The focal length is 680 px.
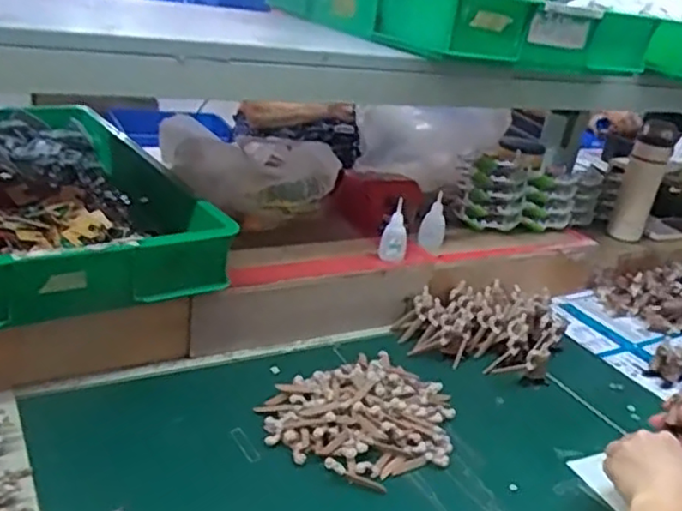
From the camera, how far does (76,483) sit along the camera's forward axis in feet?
1.981

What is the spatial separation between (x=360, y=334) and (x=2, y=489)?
1.569 ft

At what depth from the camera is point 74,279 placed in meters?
0.669

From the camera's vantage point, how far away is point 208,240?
29.08 inches

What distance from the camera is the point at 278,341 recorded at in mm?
867

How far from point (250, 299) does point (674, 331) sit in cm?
67.1

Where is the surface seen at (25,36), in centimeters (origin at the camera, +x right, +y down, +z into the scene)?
(-30.1, -20.8, 64.5)

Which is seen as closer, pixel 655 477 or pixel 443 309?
pixel 655 477

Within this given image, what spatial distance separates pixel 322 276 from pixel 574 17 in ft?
1.479

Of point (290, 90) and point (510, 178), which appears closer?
point (290, 90)

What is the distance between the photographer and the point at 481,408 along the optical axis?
0.801m

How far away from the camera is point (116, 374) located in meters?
0.765

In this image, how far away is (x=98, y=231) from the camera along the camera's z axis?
0.747 m

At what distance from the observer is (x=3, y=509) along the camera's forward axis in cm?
55.2

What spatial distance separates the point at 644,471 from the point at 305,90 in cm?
55.7

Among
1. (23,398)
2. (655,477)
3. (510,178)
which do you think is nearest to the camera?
(655,477)

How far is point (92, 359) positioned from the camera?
73.8cm

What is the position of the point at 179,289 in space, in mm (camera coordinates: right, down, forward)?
(-181, 38, 751)

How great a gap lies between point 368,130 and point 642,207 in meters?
0.520

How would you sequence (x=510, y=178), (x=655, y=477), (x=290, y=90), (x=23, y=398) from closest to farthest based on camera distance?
(x=655, y=477)
(x=23, y=398)
(x=290, y=90)
(x=510, y=178)

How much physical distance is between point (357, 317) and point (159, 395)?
0.301 metres

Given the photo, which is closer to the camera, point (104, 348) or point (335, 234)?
point (104, 348)

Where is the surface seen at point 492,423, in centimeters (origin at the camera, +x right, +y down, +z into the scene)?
(17.5, 19.4, 77.6)
